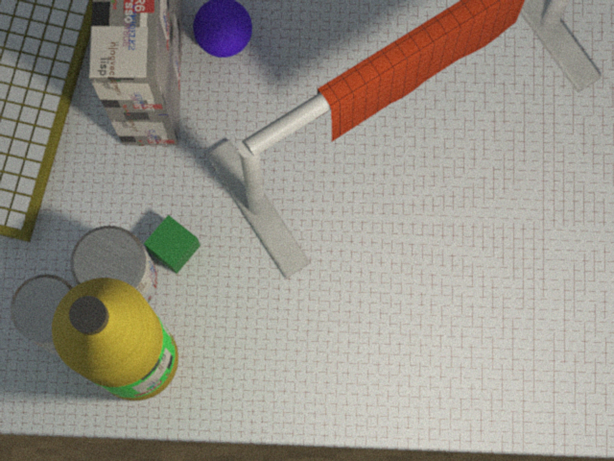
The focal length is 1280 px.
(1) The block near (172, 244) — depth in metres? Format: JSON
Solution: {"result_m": 1.32}
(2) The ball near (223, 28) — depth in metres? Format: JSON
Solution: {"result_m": 1.34}
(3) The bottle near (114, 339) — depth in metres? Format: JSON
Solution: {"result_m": 1.06}
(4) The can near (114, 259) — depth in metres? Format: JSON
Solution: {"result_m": 1.24}
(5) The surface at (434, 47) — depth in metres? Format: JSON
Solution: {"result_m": 1.15}
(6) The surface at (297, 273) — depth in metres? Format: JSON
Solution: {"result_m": 1.35}
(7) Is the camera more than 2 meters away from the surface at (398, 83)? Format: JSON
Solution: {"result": false}
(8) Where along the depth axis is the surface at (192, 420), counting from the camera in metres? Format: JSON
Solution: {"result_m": 1.32}
